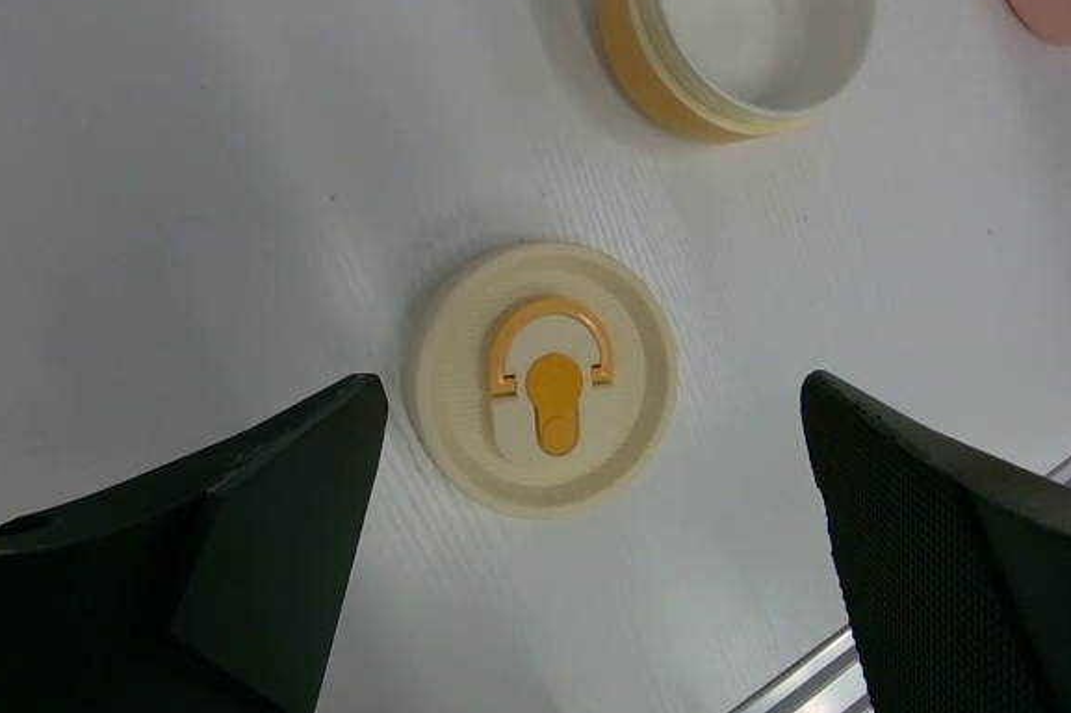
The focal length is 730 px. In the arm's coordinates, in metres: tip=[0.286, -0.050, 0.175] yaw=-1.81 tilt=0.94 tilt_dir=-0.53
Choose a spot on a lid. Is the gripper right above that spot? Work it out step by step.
Lid: pixel (544, 403)
Going straight down, the gripper lands at: (455, 352)
Offset right in the picture ≈ 0.036 m
Offset up in the picture ≈ -0.022 m
Picture right, in the arm's axes = (cos(yaw), sin(yaw)) = (cos(-1.81), sin(-1.81)) = (-0.237, -0.972)
Picture up, in the arm's axes = (-sin(yaw), cos(yaw)) = (0.972, -0.237)
Move = offset right · picture right + offset up · picture up = 0.036 · (-0.237, -0.972) + (-0.022) · (0.972, -0.237) = (-0.030, -0.030) m
New position = tip + move = (0.286, -0.050) + (-0.030, -0.030) = (0.256, -0.080) m
Distance to move = √((-0.030)² + (-0.030)²) = 0.042 m
Lined up (within 0.02 m)? 0.042 ≥ 0.02, so no
